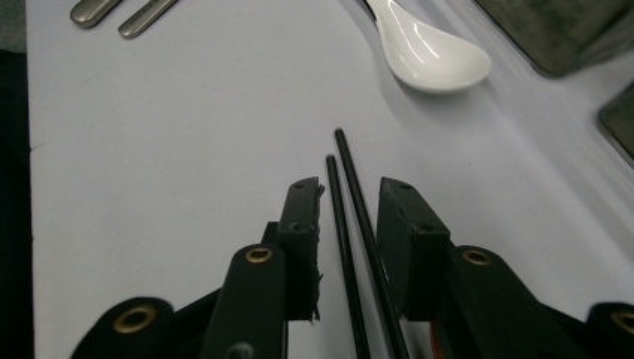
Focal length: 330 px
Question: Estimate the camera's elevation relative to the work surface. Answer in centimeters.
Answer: The camera is at 13.6cm.

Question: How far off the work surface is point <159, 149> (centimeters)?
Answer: Its height is 0.0cm.

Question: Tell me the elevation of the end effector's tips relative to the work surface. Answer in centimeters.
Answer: The tips are 3.1cm up.

